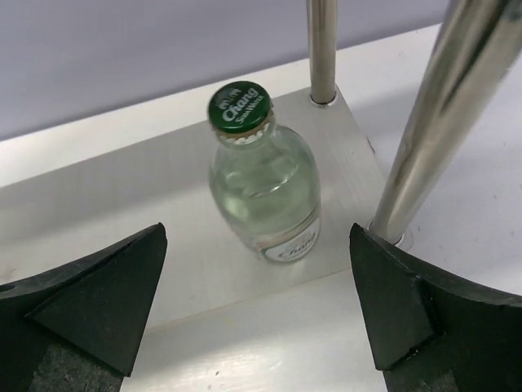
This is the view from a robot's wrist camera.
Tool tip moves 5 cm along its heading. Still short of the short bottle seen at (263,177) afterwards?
nope
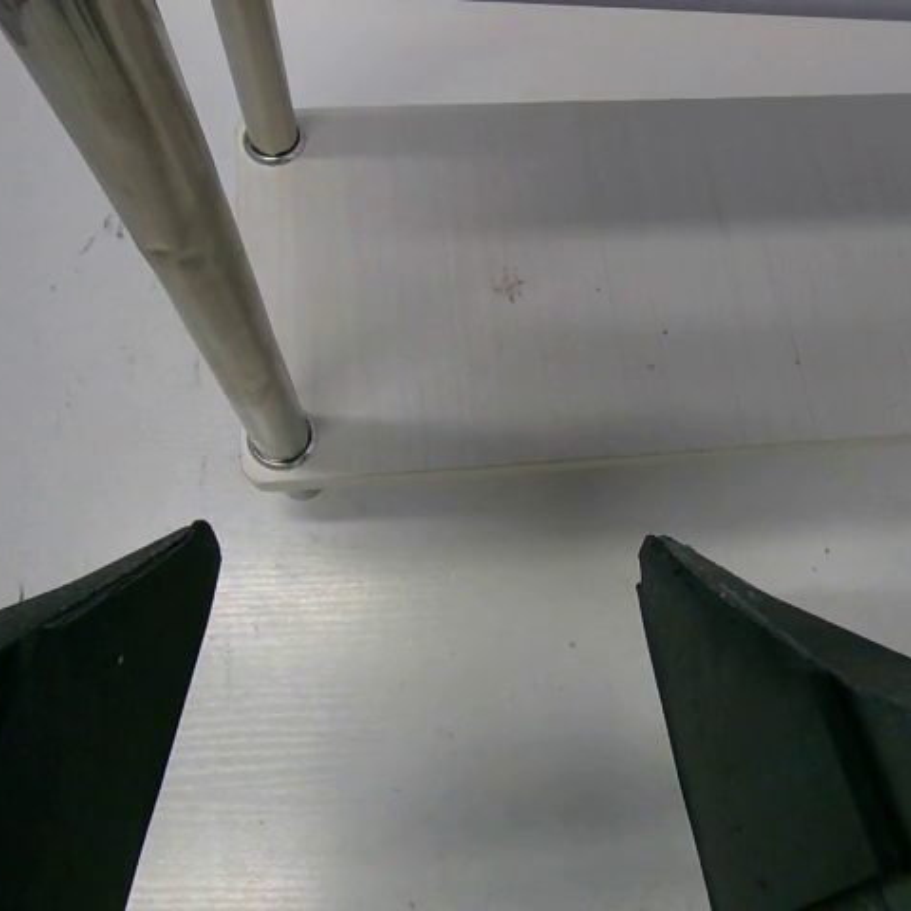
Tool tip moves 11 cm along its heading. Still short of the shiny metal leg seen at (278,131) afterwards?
yep
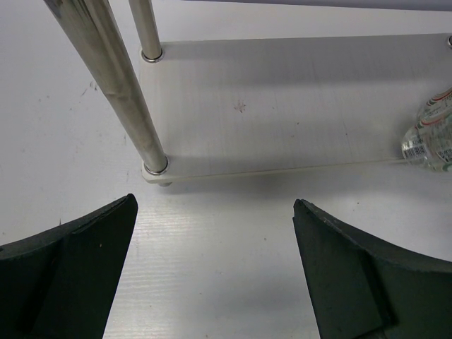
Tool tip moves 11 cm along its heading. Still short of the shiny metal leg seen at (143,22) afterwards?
yep
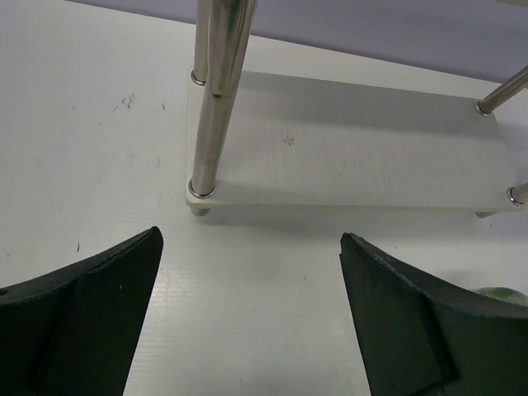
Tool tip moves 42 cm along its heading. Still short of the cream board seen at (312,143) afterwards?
nope
